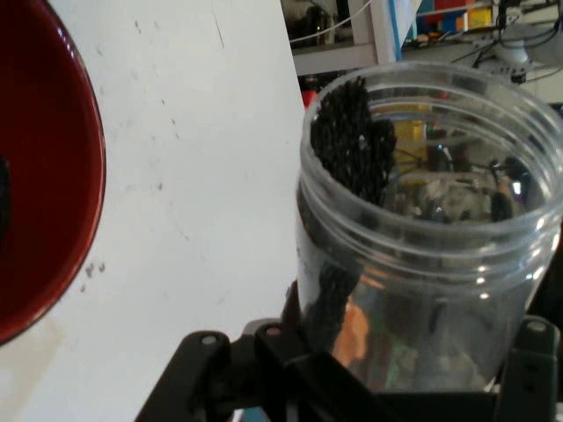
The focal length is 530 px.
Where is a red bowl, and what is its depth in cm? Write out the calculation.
Pixel: (51, 135)
Opposite edges: (10, 171), (105, 171)
Size in the image = 105 - 10 = 95 px
True size ~ 4.4 cm
Depth = focal length * true size / size in the image = 530 * 4.4 / 95 = 24.5 cm
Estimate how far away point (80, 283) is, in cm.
32.0
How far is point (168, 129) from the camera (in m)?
0.41
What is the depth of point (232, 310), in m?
0.49
